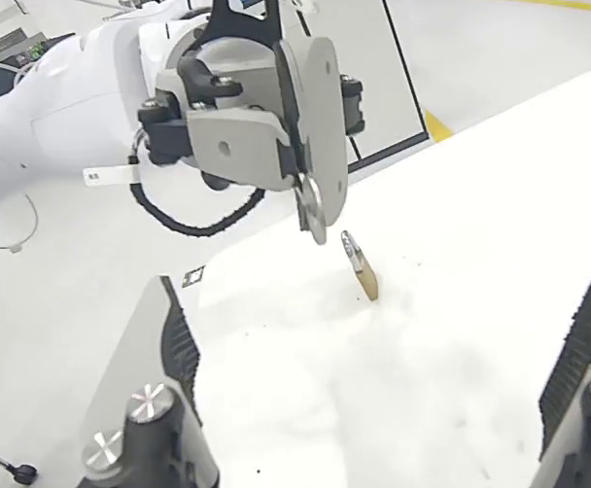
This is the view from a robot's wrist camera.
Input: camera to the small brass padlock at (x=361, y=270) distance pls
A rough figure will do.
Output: Approx. 43 cm.
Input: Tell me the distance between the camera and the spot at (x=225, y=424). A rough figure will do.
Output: Approx. 40 cm.
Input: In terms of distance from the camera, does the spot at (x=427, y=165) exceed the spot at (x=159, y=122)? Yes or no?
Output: Yes.
